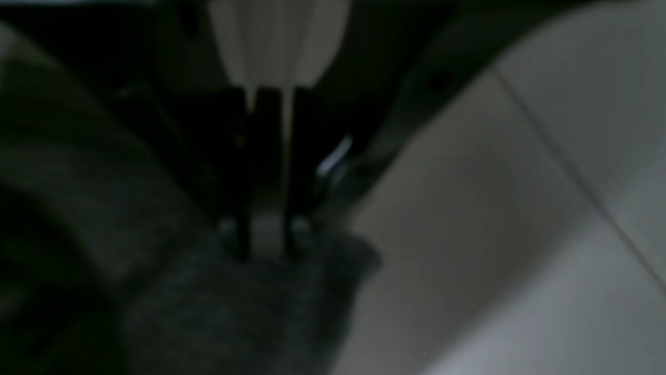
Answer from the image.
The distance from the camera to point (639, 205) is 0.168 m.
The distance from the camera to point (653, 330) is 0.174 m.
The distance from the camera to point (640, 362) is 0.175 m.
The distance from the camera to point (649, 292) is 0.173 m.
